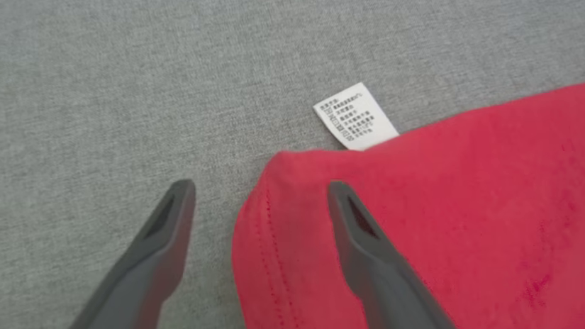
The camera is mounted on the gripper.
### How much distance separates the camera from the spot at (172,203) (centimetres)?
9 centimetres.

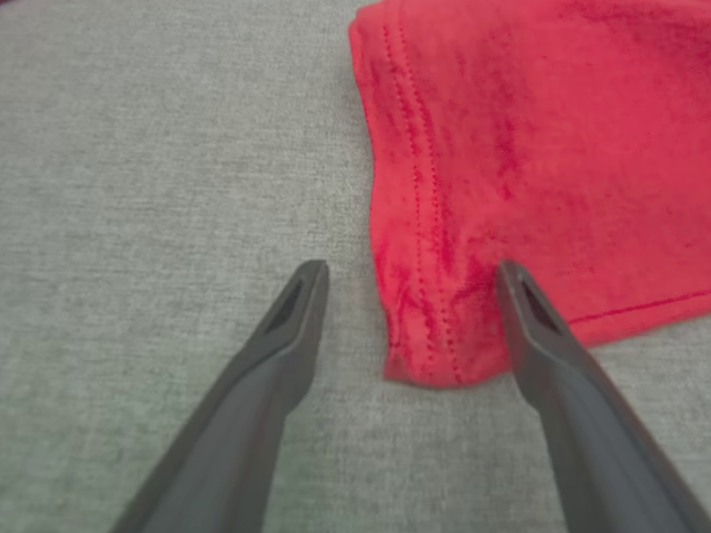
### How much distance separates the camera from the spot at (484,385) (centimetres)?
10 centimetres.

